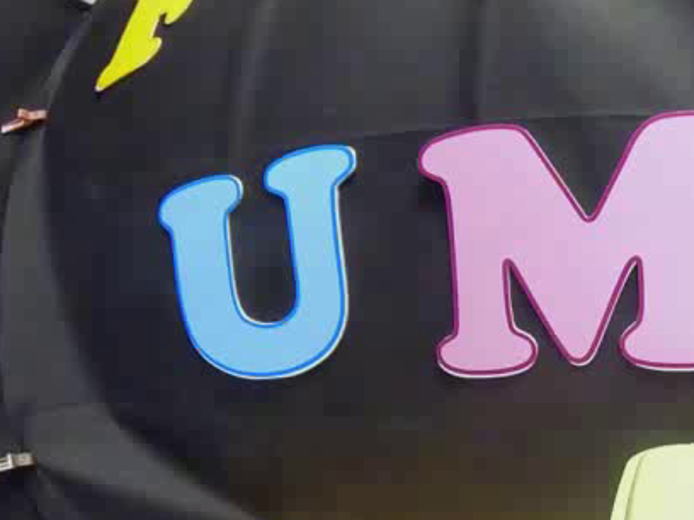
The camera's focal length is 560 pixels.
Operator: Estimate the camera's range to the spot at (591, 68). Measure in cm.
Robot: 48.4
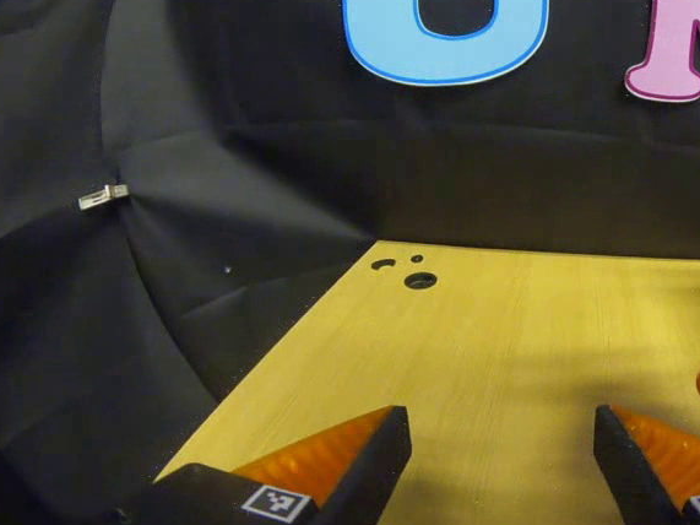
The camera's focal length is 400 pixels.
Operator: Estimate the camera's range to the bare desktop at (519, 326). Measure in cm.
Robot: 48.6
